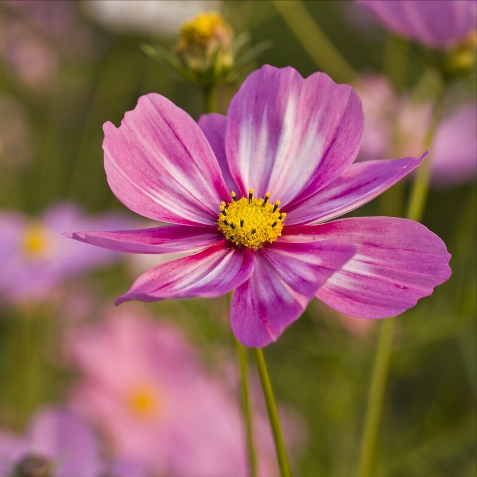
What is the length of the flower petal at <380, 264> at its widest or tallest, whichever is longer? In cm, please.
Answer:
3.2 cm
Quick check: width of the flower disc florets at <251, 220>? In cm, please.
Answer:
1.4 cm
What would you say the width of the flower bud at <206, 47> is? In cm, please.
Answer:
1.4 cm
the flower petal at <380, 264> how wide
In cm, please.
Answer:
1.9 cm
